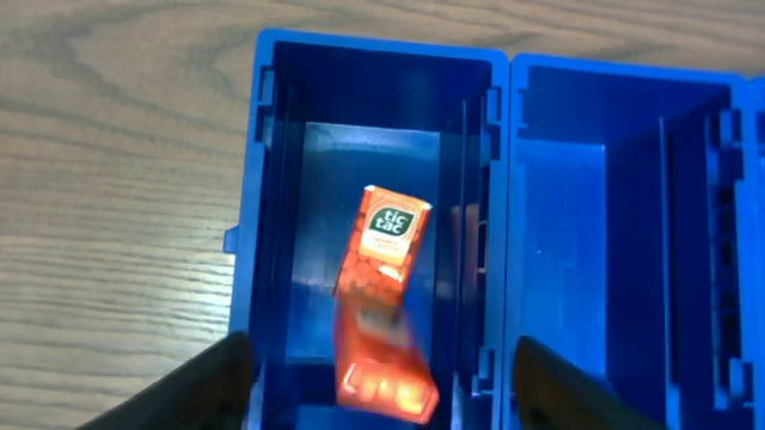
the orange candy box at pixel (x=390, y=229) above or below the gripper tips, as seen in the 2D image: above
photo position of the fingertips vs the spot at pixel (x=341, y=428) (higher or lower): higher
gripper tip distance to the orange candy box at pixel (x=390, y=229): 10.5 centimeters
